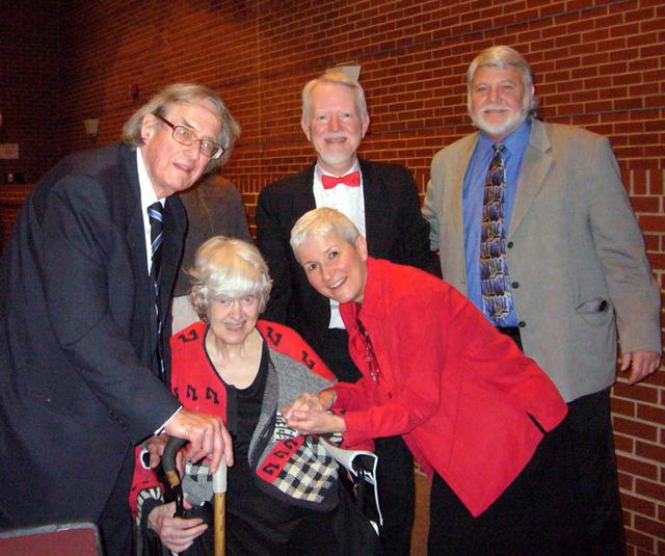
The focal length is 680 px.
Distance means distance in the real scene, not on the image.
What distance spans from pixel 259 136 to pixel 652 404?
422 cm

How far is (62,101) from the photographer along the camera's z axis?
32.5ft

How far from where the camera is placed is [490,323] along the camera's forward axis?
7.46 ft

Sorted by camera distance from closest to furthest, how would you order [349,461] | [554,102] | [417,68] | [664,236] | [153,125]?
[153,125]
[349,461]
[664,236]
[554,102]
[417,68]

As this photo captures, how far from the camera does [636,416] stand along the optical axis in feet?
10.2

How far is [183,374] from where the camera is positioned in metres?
2.20

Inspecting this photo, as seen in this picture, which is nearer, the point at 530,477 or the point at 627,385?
the point at 530,477

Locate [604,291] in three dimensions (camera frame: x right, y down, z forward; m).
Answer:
(0.97, 0.05, 2.43)

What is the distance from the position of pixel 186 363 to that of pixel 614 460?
1628mm

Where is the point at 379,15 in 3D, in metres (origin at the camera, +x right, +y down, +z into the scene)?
(0.34, -1.91, 4.93)

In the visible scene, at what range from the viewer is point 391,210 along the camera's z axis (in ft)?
8.45

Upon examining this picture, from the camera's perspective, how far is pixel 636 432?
10.2ft

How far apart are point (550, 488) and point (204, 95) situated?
1481 mm

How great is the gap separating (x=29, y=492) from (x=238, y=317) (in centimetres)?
79

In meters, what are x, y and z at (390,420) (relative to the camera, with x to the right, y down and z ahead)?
(0.16, 0.40, 1.92)

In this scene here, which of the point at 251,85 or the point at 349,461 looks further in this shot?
the point at 251,85

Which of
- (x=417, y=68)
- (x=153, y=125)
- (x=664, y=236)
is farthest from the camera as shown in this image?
(x=417, y=68)

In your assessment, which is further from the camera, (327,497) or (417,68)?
(417,68)

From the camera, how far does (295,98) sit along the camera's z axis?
5.77 m

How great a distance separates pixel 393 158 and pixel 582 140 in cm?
252

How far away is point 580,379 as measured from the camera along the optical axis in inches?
94.9

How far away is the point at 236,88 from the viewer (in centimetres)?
645

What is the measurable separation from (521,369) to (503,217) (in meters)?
0.67
